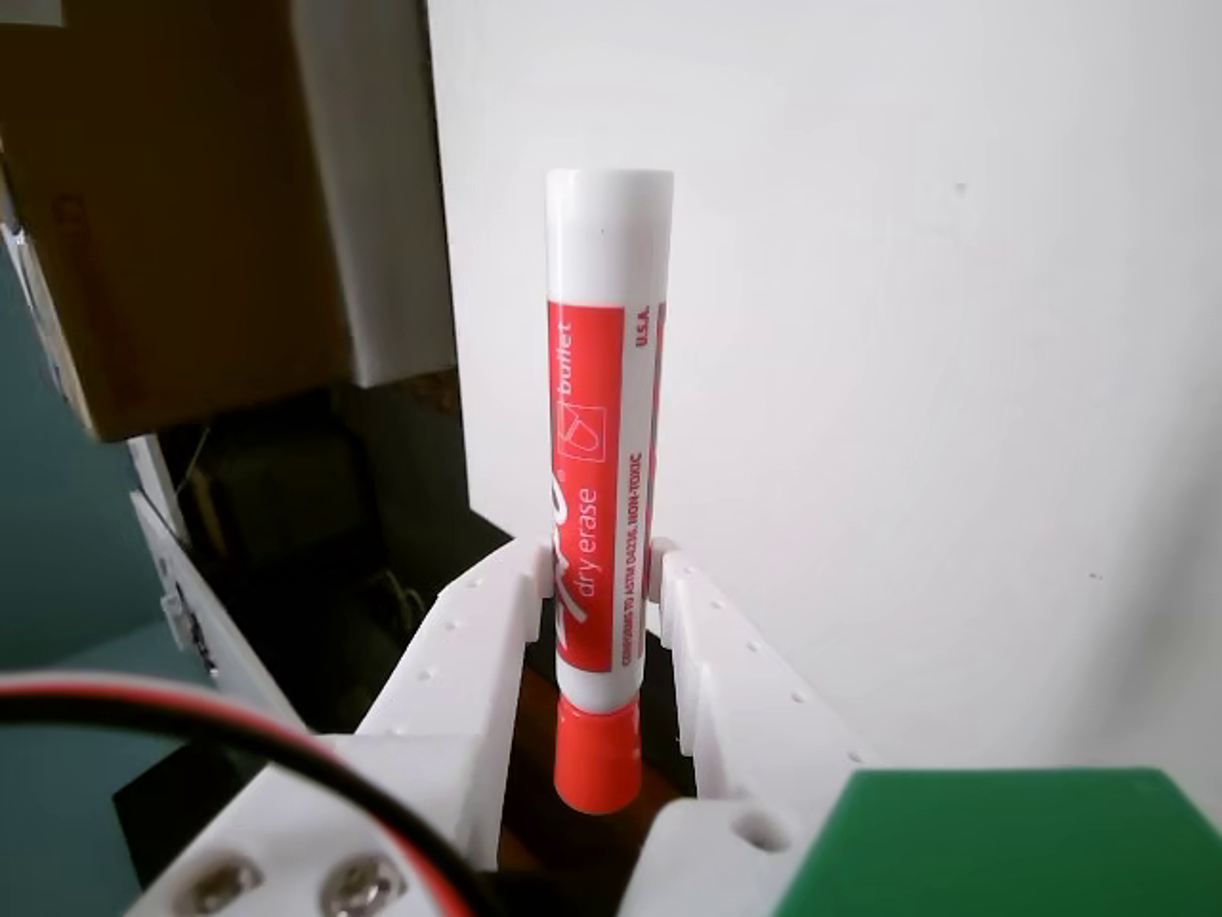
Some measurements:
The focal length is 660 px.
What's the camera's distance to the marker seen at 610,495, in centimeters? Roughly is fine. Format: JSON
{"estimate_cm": 13}
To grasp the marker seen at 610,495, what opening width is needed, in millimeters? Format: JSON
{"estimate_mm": 21}
